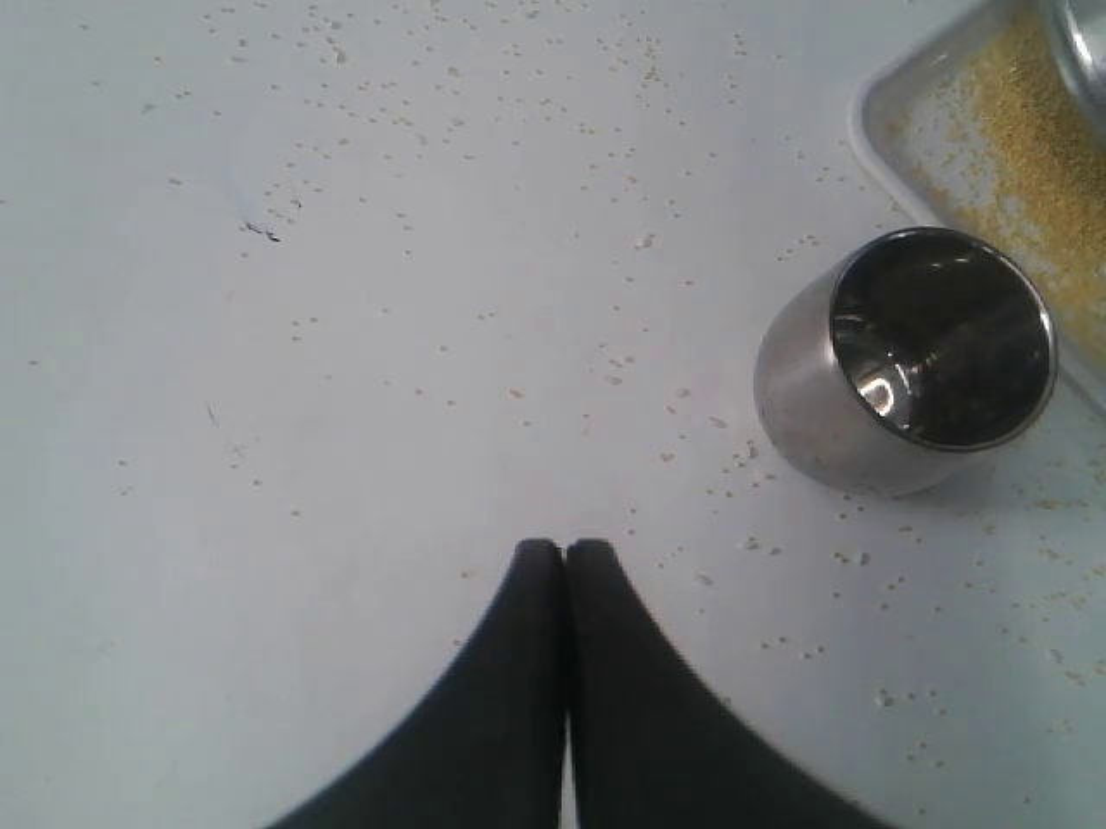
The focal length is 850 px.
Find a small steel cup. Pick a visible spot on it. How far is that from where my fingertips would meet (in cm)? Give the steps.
Where the fingertips would meet: at (562, 602), depth ~ 12.0 cm
Small steel cup: at (908, 363), depth ~ 30.7 cm
Ahead = object depth - fingertip depth = 30.7 - 12.0 = 18.7 cm
Right of the fingertips ~ 12.7 cm
Down from the fingertips ~ -3.6 cm
Total distance = sqrt(ahead**2 + right**2 + down**2) = sqrt(18.7**2 + 12.7**2 + (-3.6)**2) = 22.9 cm
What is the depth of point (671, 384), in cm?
31.9
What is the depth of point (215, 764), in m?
0.27
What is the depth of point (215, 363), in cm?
30.6
